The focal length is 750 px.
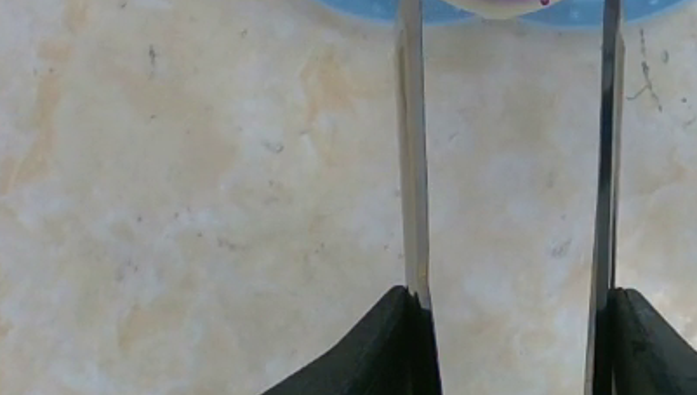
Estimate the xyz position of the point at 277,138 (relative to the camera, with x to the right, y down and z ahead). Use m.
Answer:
(-0.023, -0.021, 0.276)

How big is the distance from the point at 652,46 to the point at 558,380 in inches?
4.82

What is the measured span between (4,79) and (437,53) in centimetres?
15.4

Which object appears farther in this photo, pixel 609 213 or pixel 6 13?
pixel 6 13

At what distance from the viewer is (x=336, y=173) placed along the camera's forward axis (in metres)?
0.272

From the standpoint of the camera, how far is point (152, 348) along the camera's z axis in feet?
0.972

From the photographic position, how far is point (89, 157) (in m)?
0.293

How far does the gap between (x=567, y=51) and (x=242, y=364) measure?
163 millimetres

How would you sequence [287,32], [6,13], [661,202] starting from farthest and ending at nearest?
[6,13] > [287,32] > [661,202]

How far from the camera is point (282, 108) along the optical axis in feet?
0.900

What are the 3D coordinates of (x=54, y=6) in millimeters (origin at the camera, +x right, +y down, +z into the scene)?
(-99, -67, 290)

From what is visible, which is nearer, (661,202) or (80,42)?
(661,202)

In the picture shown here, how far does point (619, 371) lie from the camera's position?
0.391 ft

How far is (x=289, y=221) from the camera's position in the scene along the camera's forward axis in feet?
0.913

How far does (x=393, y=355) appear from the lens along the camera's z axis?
0.369 feet

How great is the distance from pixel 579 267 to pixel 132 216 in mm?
161

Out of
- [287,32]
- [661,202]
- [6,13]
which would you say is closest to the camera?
[661,202]

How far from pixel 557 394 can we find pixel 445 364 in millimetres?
42

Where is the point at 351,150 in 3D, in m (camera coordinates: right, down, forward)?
(0.002, -0.016, 0.270)

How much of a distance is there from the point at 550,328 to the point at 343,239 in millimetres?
80

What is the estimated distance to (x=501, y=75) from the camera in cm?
25.4

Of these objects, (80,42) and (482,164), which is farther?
(80,42)

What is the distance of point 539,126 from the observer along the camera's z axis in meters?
0.253
